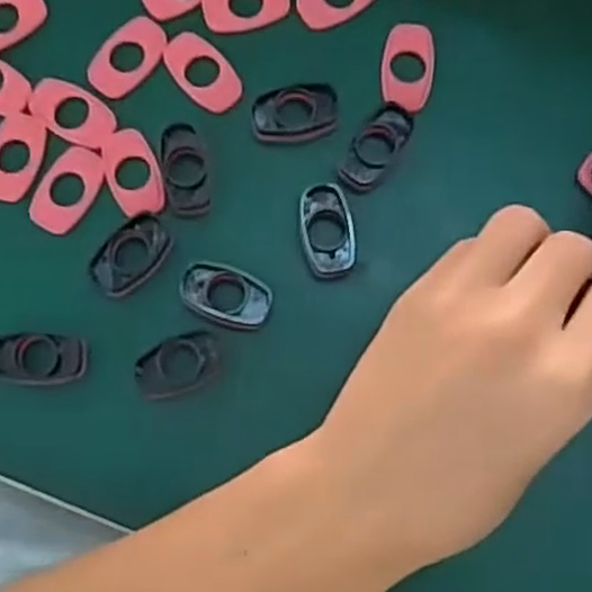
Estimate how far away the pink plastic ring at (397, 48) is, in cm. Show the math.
Endpoints: (418, 23), (405, 110)
Actual size ~ 3.2 cm
Apparent size = sqrt((418 - 405)**2 + (110 - 23)**2) = 88 px
Focal length ~ 820 px
Depth = focal length * actual size / apparent size = 820 * 3.2 / 88 = 29.8 cm
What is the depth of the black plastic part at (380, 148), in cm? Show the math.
Endpoints: (404, 109), (347, 187)
Actual size ~ 3.5 cm
Apparent size = sqrt((404 - 347)**2 + (187 - 109)**2) = 97 px
Depth = focal length * actual size / apparent size = 820 * 3.5 / 97 = 29.6 cm
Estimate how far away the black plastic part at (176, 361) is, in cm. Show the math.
Endpoints: (135, 381), (217, 348)
Actual size ~ 3.1 cm
Apparent size = sqrt((217 - 135)**2 + (381 - 348)**2) = 88 px
Depth = focal length * actual size / apparent size = 820 * 3.1 / 88 = 28.9 cm
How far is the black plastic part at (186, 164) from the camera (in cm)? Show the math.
Endpoints: (178, 123), (193, 217)
Actual size ~ 3.4 cm
Apparent size = sqrt((193 - 178)**2 + (217 - 123)**2) = 95 px
Depth = focal length * actual size / apparent size = 820 * 3.4 / 95 = 29.3 cm
